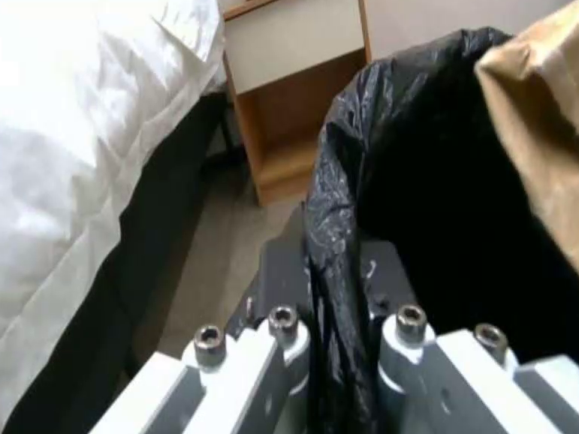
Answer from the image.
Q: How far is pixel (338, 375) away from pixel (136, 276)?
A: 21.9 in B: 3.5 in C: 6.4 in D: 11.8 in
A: A: 21.9 in
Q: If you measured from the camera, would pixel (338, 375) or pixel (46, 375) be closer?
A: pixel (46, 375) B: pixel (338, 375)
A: B: pixel (338, 375)
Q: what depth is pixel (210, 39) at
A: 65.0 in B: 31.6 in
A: B: 31.6 in
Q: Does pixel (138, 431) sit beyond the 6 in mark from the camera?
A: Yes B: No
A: B: No
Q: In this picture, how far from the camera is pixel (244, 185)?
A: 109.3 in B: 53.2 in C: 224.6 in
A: B: 53.2 in
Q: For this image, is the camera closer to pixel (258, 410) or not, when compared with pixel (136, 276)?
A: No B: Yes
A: B: Yes
